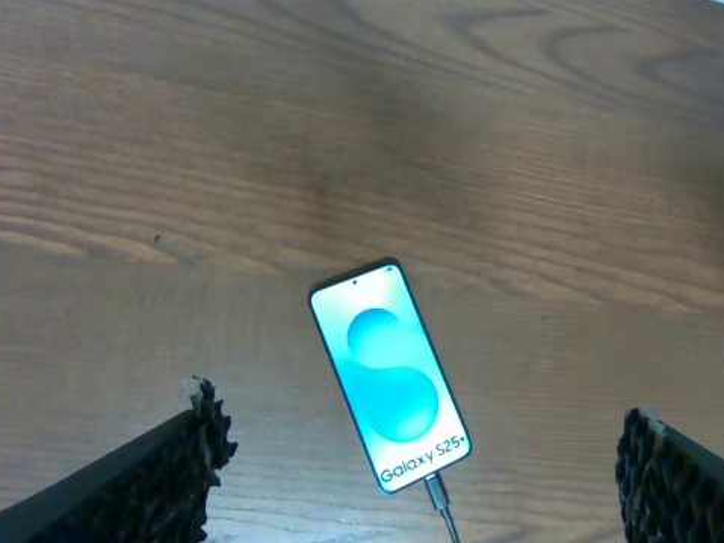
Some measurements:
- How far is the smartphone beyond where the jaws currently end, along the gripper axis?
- 0.213 metres.
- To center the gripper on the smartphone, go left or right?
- Left.
